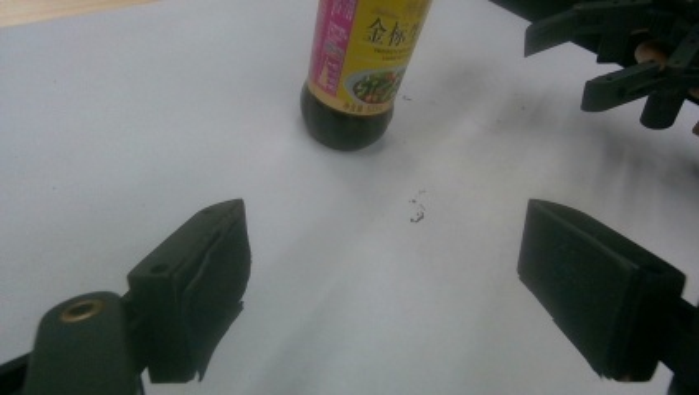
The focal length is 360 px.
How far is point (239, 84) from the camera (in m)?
0.28
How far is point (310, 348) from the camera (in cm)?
16.9
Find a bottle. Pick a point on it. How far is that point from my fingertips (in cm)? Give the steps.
Where the fingertips would meet: pixel (380, 221), depth ≈ 11.4 cm
Bottle: pixel (368, 28), depth ≈ 18.5 cm
Forward = object depth - fingertip depth = 18.5 - 11.4 = 7.1 cm
Right of the fingertips ≈ 0.0 cm
Down from the fingertips ≈ -9.5 cm
Distance = √(forward² + right² + down²) = √(7.1² + 0.0² + (-9.5)²) = 11.9 cm
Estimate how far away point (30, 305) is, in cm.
15.5
